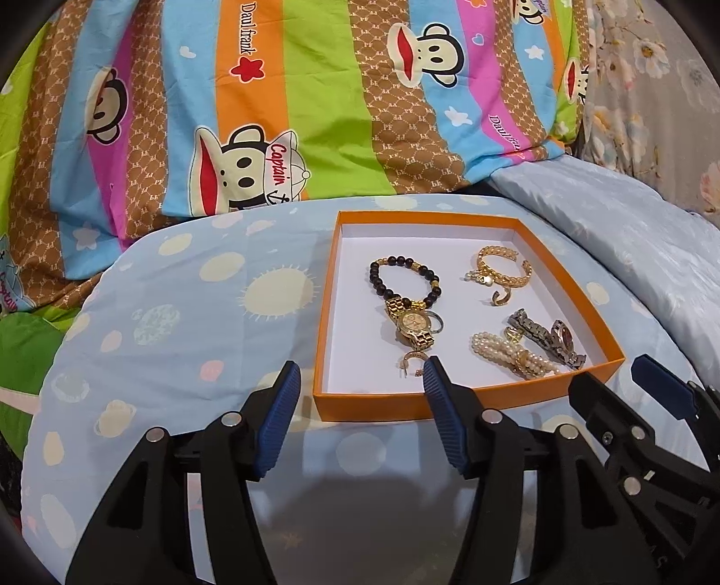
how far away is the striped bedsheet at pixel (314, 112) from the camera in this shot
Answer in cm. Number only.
41
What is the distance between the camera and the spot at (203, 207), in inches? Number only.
16
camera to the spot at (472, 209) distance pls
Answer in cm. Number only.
37
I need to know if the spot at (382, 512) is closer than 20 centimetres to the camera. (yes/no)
yes
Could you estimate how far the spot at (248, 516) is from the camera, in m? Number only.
0.04
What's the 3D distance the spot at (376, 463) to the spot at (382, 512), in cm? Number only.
3
